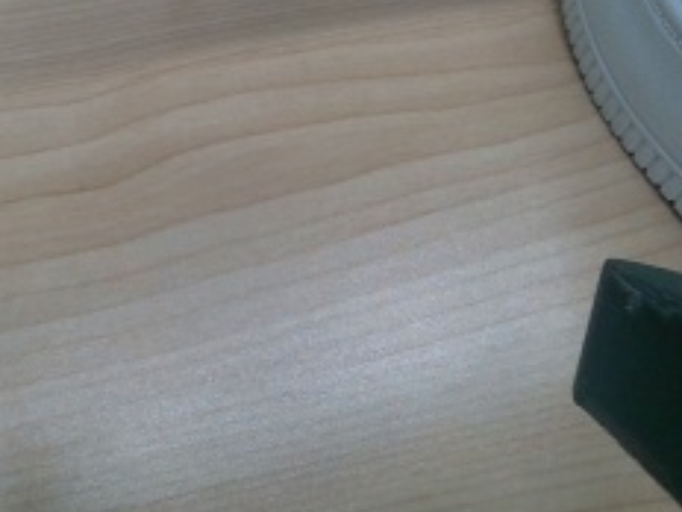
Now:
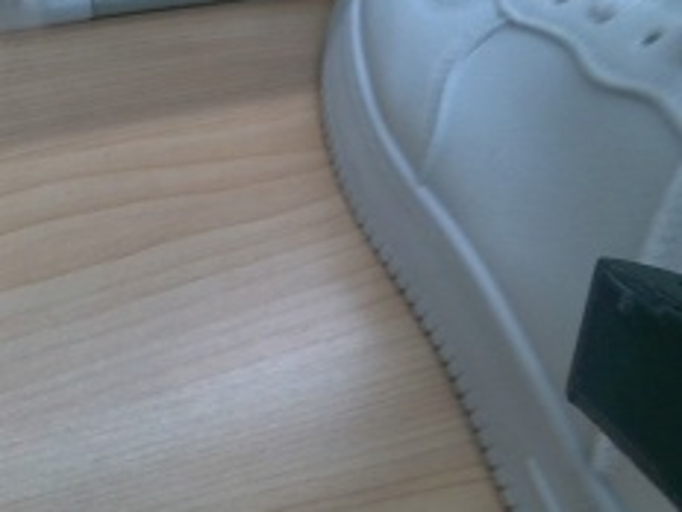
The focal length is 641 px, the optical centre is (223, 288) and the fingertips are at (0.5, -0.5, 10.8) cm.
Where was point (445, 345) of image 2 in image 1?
out of view
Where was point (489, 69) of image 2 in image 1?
out of view
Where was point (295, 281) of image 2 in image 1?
[556, 218]
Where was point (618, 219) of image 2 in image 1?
out of view
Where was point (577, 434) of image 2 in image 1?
out of view
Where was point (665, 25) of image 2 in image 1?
out of view
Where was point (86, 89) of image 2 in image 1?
out of view
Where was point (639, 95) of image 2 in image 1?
out of view
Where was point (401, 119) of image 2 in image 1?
out of view
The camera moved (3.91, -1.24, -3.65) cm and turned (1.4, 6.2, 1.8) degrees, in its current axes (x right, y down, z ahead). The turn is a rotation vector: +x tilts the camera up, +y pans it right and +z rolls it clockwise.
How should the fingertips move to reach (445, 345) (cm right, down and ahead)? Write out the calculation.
Match in image 1: out of view, so can't triangulate
Depth by eye: about 18.0 cm
Right of the camera = (x - centre x) * depth / focal length = (445 - 223) * 18.0 / 641 = 6.2 cm
Down from the camera = (y - centre y) * depth / focal length = (345 - 288) * 18.0 / 641 = 1.6 cm
Offset = (right, down, depth) - fingertips = (6.2, 1.6, 18.0) - (0.5, -0.5, 10.8) = (5.7, 2.1, 7.2) cm
Would closing now pinch that exact spot? no
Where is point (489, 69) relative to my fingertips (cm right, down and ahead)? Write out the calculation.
Match in image 1: out of view, so can't triangulate
Depth by eye: about 16.4 cm
Right of the camera = (x - centre x) * depth / focal length = (489 - 223) * 16.4 / 641 = 6.8 cm
Down from the camera = (y - centre y) * depth / focal length = (69 - 288) * 16.4 / 641 = -5.6 cm
Offset = (right, down, depth) - fingertips = (6.8, -5.6, 16.4) - (0.5, -0.5, 10.8) = (6.3, -5.1, 5.6) cm
Would closing now pinch that exact spot? no
